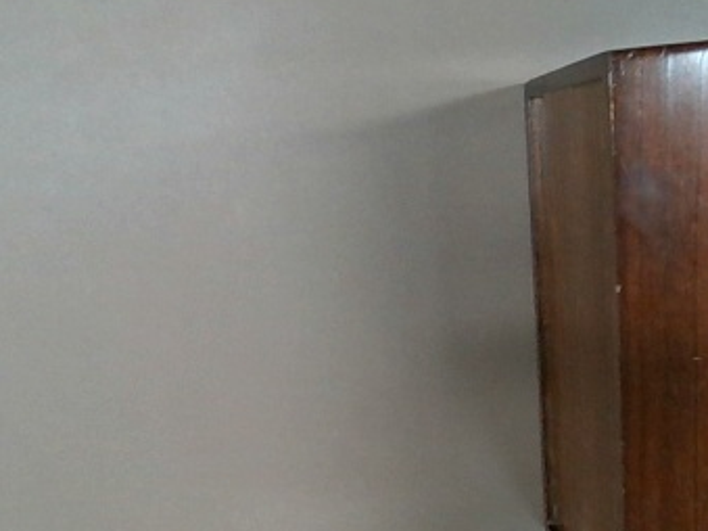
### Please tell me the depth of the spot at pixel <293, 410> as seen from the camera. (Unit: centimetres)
63.3 cm

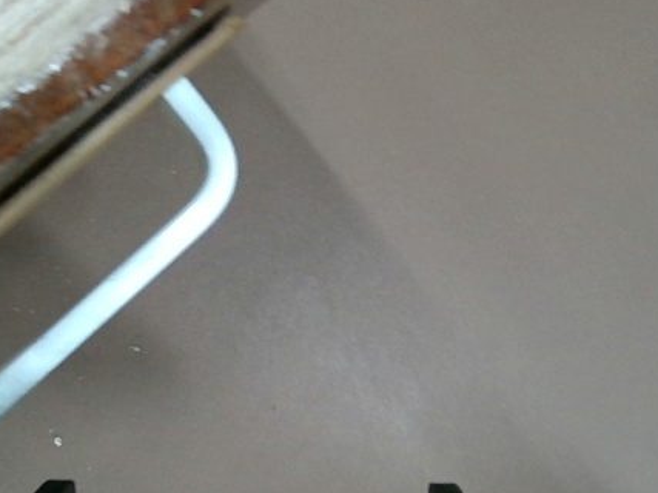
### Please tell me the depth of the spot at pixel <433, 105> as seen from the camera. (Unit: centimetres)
33.4 cm

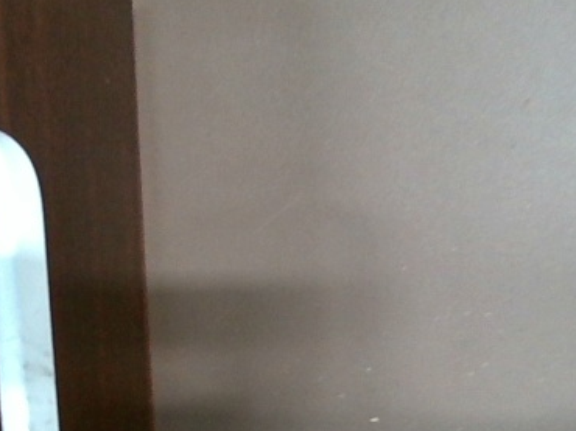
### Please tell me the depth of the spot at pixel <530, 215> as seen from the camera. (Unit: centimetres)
25.0 cm

